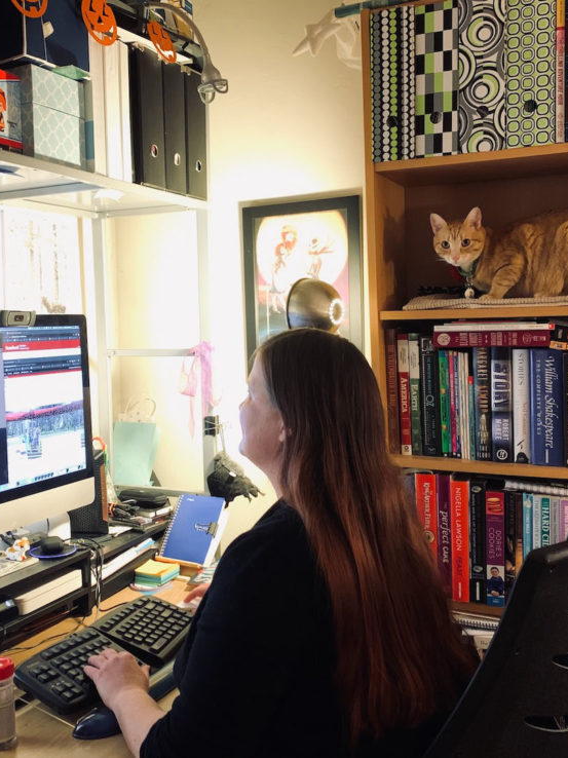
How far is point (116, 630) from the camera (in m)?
1.345
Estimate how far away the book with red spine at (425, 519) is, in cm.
183.1
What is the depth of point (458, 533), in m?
1.798
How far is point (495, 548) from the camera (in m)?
1.765
